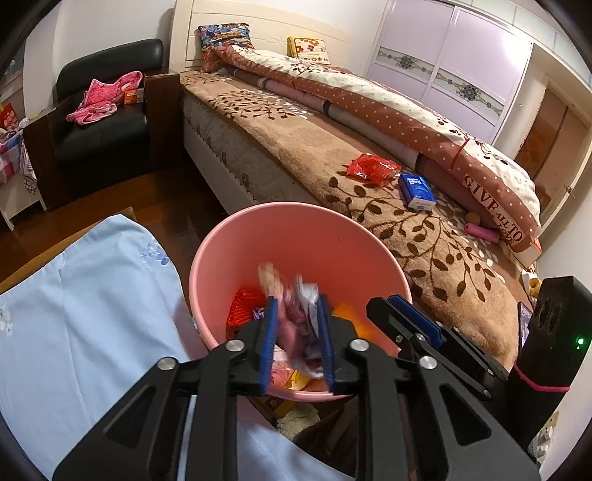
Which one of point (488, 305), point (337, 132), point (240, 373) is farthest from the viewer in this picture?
point (337, 132)

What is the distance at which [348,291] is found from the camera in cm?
31.6

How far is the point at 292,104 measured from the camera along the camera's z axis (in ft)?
2.181

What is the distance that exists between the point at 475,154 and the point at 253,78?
3.138 ft

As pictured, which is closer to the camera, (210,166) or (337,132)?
(337,132)

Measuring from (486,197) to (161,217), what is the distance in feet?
3.704

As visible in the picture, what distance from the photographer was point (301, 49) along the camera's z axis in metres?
1.405

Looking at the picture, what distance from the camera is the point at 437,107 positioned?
5.977 ft

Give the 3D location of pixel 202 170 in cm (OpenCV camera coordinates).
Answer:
(-43.2, -33.5, 93.4)

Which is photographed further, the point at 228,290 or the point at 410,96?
the point at 410,96

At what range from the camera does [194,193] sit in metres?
1.022

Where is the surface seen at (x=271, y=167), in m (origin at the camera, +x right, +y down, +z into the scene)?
(-0.059, -0.177, 0.502)

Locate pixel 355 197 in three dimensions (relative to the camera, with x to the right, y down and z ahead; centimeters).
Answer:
(9.9, -8.0, 37.5)

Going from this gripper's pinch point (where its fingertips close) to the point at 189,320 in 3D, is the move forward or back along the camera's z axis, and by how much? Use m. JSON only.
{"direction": "forward", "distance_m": 0.087}

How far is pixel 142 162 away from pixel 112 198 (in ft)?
0.832

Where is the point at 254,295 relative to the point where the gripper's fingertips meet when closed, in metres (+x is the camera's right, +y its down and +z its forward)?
(-0.067, 0.045, 0.218)

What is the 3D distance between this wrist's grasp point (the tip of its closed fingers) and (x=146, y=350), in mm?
149

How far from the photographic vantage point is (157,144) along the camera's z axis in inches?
37.55

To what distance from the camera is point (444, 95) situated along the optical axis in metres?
1.672

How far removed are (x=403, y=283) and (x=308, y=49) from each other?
208.5cm

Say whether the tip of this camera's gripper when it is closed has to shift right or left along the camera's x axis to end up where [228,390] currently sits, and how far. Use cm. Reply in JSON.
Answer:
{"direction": "left", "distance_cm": 2.1}

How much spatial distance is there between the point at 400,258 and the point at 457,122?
2.472m

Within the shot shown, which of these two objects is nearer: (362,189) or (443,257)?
(443,257)

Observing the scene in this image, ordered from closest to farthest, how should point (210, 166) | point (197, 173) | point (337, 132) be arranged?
point (337, 132), point (210, 166), point (197, 173)

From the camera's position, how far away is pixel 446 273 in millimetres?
289

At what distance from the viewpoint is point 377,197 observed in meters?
0.375

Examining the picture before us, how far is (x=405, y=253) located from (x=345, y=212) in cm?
11.9
